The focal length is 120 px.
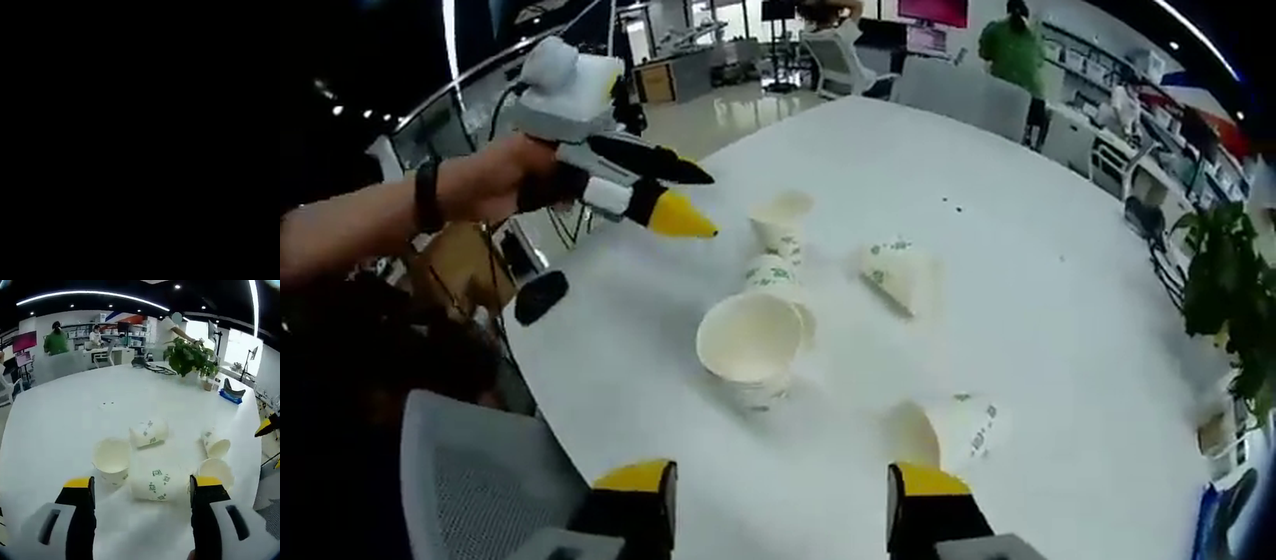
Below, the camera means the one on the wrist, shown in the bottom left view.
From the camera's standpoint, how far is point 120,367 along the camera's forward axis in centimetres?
99.3

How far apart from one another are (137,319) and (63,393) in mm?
6147

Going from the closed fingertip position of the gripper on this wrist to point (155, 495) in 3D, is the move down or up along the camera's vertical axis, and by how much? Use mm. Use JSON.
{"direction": "down", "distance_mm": 74}

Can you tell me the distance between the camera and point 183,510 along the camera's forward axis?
18.3 centimetres

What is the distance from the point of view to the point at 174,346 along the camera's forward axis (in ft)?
2.19

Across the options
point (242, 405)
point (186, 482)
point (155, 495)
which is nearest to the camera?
point (155, 495)

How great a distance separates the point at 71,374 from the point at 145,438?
2.761ft

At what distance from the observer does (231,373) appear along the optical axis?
268.8cm

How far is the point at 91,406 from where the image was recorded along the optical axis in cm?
45.4

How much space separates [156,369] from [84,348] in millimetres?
3808

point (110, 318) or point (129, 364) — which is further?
point (110, 318)

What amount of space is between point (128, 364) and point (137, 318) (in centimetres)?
550.4

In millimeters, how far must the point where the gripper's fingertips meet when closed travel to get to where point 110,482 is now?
118

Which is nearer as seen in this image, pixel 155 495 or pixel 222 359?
pixel 155 495

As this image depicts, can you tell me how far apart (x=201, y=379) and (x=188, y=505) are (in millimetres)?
810

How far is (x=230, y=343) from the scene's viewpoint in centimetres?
338.9

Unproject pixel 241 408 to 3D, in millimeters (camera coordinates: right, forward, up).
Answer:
(651, 590, 77)

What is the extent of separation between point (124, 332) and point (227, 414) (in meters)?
4.13

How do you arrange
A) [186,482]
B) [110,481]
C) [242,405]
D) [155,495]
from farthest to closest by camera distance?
1. [242,405]
2. [186,482]
3. [110,481]
4. [155,495]

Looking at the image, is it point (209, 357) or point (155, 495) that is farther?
point (209, 357)

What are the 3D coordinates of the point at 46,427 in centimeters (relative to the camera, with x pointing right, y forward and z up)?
(-32.0, 33.3, -2.6)

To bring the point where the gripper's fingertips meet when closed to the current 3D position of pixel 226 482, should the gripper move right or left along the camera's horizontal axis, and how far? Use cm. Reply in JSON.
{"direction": "right", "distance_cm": 14.5}

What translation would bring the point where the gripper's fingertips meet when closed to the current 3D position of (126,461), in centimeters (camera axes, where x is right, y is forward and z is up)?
(-2.0, 6.6, -1.6)

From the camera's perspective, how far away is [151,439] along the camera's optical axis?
0.966 feet

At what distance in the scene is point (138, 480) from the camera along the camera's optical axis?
19.0 cm

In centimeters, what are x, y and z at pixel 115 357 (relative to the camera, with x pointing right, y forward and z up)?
(-62.6, 278.0, 157.3)

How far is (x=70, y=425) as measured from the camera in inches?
13.94
